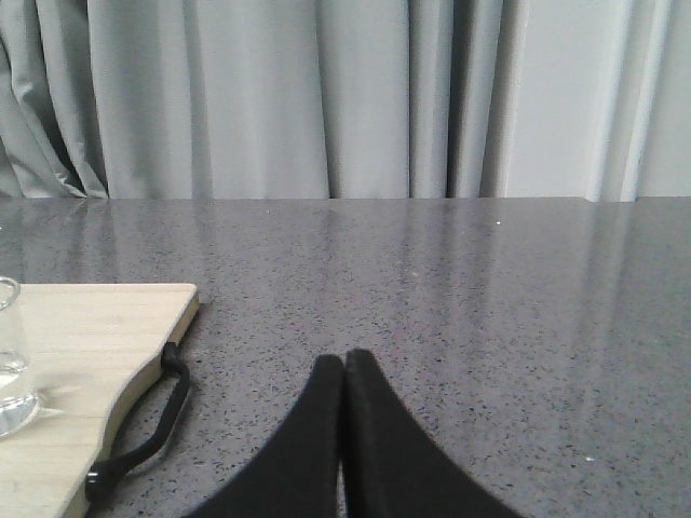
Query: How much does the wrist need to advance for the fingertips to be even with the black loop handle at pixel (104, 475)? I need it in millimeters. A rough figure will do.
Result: 74
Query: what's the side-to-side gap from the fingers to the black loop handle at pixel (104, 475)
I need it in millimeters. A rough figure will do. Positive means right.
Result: -100
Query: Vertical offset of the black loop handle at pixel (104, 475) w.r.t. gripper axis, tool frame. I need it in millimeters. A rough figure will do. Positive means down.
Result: 93
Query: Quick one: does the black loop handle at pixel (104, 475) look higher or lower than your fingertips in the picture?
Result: lower
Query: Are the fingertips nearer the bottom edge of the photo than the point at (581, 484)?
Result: no
